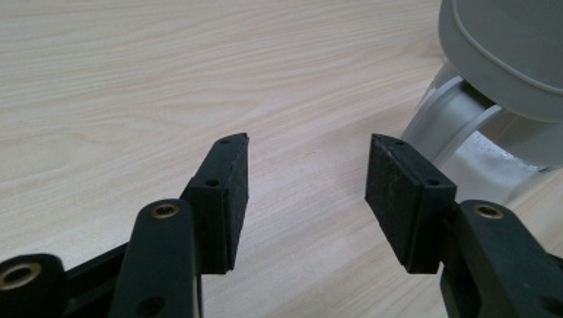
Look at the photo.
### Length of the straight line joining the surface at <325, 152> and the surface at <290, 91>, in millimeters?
about 67 mm

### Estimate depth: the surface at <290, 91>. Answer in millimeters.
about 257 mm

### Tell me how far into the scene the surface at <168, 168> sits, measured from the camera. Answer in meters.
about 0.190 m

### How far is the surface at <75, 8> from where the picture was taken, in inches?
about 11.1 in

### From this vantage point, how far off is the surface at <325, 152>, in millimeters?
about 220 mm

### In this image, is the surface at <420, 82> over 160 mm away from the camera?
yes

